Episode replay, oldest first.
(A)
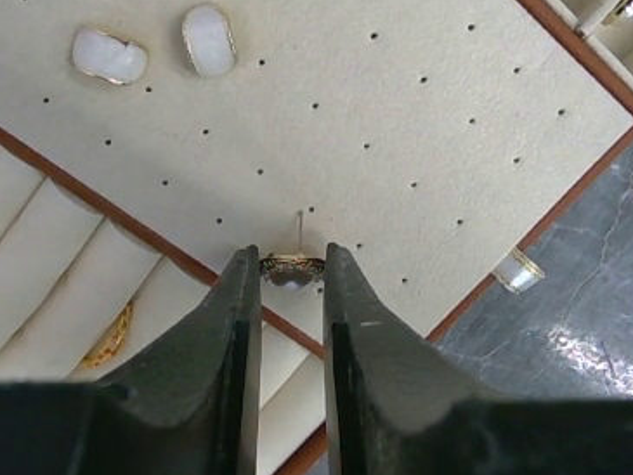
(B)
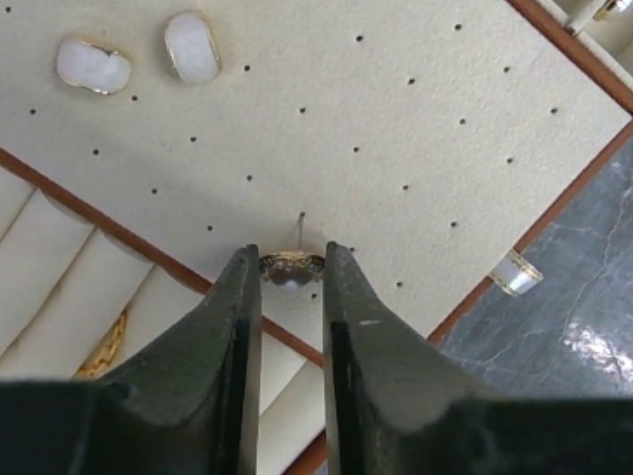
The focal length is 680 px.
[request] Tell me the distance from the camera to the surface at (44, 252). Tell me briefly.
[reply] Roughly 147 mm.
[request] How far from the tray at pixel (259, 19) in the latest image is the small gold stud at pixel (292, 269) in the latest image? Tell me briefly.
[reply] Around 53 mm.
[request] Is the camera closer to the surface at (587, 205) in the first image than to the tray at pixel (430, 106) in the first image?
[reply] No.
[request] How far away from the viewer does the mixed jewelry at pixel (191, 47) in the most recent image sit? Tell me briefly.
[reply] 128 mm from the camera.
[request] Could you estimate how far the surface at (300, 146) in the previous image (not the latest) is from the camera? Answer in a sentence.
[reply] I'd say 146 mm.
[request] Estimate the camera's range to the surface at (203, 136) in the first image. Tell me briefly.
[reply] Roughly 142 mm.
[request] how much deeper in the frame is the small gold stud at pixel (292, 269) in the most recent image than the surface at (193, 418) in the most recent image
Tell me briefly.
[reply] Around 88 mm, I think.
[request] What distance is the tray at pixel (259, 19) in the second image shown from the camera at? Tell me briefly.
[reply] Close to 133 mm.
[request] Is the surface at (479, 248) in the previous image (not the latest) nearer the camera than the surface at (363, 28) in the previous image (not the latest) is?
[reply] No.
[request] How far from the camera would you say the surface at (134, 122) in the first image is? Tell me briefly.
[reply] 139 mm from the camera.
